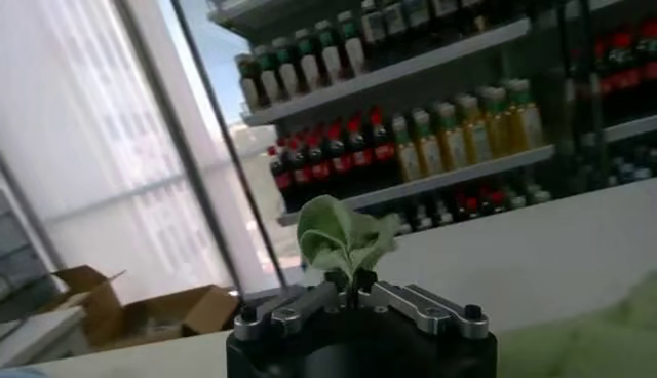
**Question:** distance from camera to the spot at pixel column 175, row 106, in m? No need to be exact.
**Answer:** Around 1.9 m.

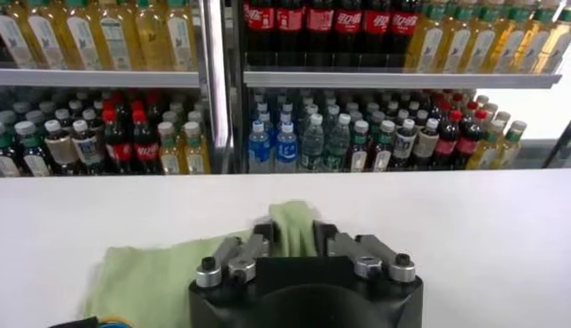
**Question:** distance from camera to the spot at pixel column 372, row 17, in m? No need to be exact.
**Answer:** Around 0.6 m.

